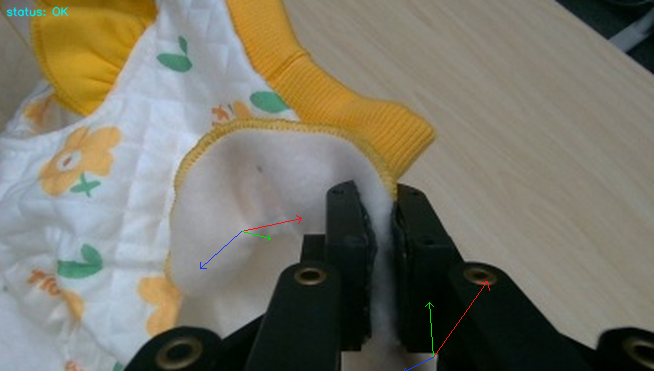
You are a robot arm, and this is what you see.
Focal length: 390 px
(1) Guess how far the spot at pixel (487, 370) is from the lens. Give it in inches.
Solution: 2.1in
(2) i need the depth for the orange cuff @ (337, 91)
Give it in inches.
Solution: 3.9in
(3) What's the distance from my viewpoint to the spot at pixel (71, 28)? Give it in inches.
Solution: 5.0in
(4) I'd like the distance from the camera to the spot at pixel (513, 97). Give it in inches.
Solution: 10.5in
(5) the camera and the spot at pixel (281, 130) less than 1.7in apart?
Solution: No
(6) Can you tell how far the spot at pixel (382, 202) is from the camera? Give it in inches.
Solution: 3.5in
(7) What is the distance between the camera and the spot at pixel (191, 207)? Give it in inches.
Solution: 3.8in
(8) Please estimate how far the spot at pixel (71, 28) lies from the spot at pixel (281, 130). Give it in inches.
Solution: 3.5in
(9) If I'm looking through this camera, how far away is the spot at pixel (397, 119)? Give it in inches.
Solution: 3.6in
